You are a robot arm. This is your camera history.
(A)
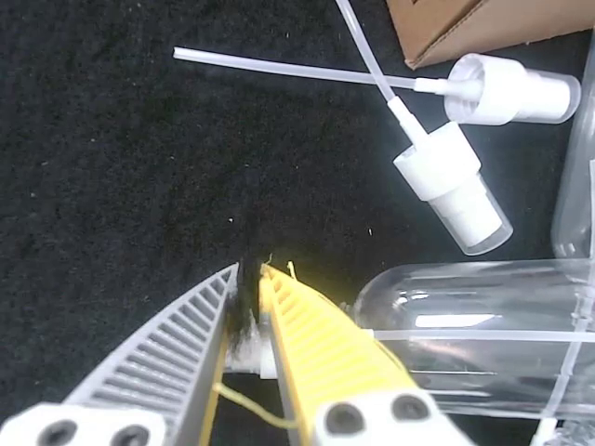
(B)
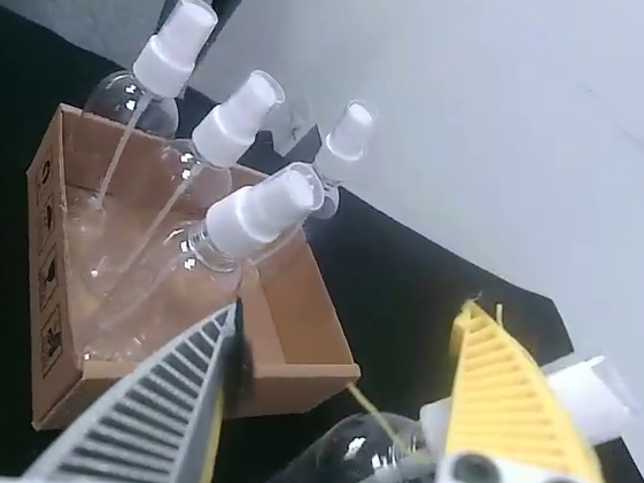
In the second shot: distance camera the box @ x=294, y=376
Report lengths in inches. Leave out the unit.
11.0
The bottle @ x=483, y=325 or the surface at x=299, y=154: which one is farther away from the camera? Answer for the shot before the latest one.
surface at x=299, y=154
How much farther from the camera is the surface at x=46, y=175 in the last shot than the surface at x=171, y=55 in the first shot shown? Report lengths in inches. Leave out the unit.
4.6
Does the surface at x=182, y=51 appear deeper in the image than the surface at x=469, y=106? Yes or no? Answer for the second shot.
No.
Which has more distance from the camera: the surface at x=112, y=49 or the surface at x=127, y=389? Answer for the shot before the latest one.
surface at x=112, y=49
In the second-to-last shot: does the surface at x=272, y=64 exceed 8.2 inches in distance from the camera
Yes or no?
No.
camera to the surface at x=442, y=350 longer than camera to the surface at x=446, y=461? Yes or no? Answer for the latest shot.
Yes.
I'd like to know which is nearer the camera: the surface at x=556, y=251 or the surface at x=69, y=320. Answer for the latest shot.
surface at x=69, y=320
